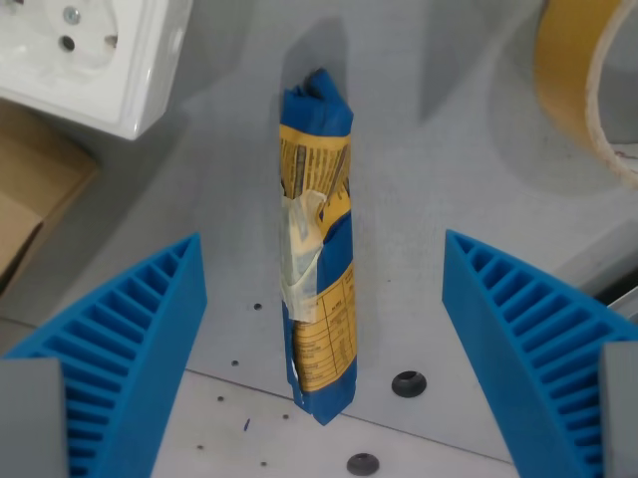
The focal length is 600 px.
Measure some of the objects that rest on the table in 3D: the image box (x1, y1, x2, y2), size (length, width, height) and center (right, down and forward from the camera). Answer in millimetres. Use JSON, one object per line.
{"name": "blue wrapped package", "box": [280, 70, 357, 425], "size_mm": [146, 30, 38], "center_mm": [-1, 8, 253]}

